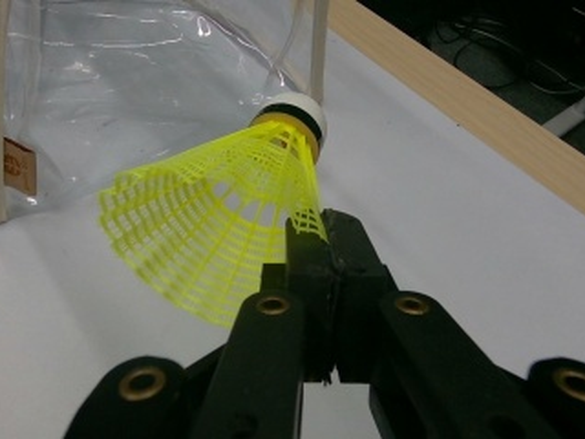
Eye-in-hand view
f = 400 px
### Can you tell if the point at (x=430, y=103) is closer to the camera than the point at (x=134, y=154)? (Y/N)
N

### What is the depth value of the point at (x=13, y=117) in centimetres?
Looks like 21 cm.

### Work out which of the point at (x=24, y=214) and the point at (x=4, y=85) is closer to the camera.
The point at (x=4, y=85) is closer to the camera.

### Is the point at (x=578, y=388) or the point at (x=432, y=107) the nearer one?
It looks like the point at (x=578, y=388) is nearer.

